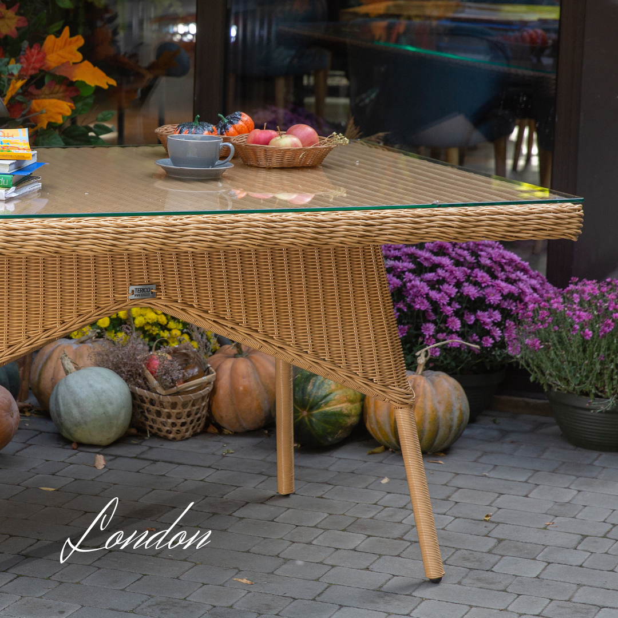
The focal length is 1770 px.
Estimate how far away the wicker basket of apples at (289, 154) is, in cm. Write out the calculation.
Edge pixels: (222, 139), (338, 140)
True span ≈ 35.0 cm
Apparent span = √((338 - 222)² + (140 - 139)²) = 116 px
Depth = focal length · true span / apparent span = 1770 · 35.0 / 116 = 534.1 cm
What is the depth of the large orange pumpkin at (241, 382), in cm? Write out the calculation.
Edge pixels: (240, 343), (240, 431)
True span ≈ 35.7 cm
Apparent span = 431 - 343 = 88 px
Depth = focal length · true span / apparent span = 1770 · 35.7 / 88 = 718.1 cm
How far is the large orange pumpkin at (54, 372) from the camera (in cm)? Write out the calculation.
Edge pixels: (38, 402), (100, 346)
True span ≈ 35.2 cm
Apparent span = √((100 - 38)² + (402 - 346)²) = 84 px
Depth = focal length · true span / apparent span = 1770 · 35.2 / 84 = 741.7 cm
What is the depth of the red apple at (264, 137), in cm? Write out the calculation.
Edge pixels: (248, 134), (277, 136)
True span ≈ 9.1 cm
Apparent span = √((277 - 248)² + (136 - 134)²) = 29 px
Depth = focal length · true span / apparent span = 1770 · 9.1 / 29 = 555.4 cm
